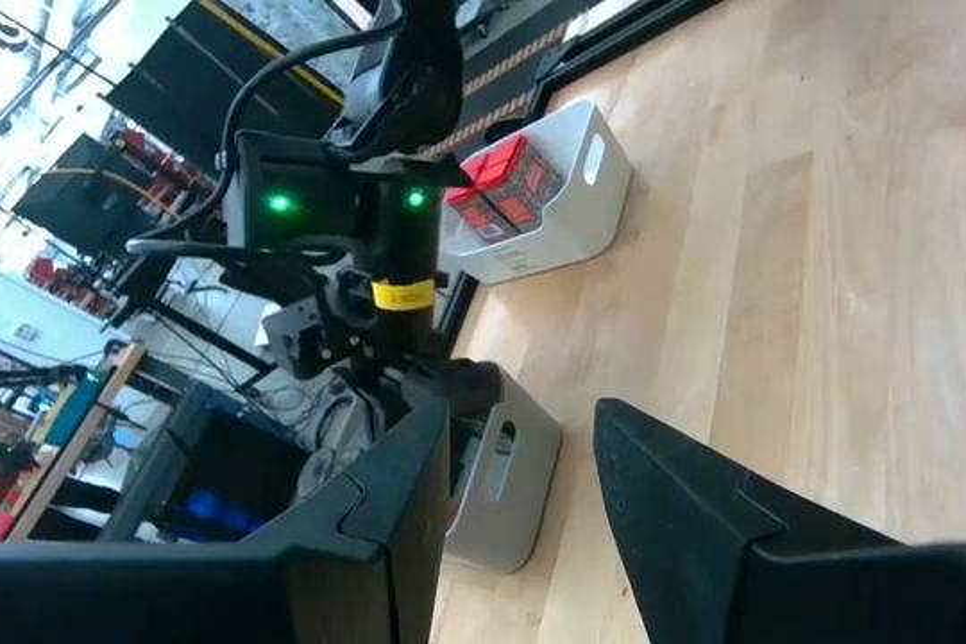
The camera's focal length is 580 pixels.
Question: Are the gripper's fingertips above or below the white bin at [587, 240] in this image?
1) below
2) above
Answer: 1

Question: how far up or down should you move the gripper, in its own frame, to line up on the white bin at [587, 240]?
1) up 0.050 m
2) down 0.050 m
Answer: 2

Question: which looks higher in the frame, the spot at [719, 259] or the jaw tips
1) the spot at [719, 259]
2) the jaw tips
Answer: 1

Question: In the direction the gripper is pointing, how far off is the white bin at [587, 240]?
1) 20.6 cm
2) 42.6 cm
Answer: 2

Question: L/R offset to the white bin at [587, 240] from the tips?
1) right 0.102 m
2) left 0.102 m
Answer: 1

